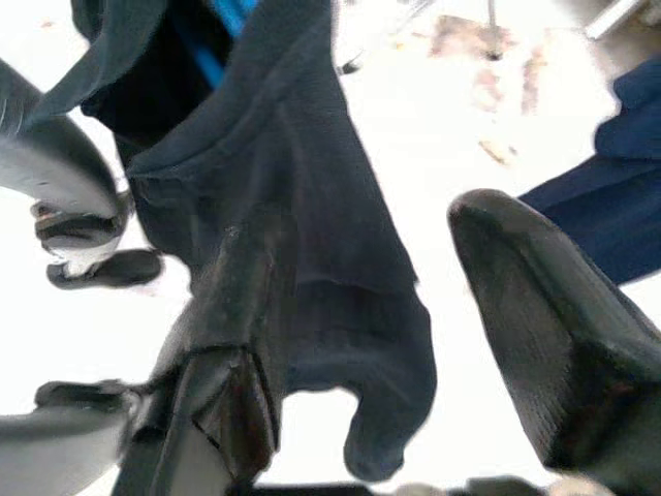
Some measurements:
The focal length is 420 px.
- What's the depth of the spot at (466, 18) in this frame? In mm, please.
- 1100 mm
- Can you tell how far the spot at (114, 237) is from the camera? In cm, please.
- 51 cm
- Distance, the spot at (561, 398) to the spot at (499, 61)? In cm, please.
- 120 cm
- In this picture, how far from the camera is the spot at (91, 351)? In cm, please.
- 71 cm
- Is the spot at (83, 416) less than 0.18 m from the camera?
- no
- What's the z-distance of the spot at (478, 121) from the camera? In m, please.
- 1.00 m
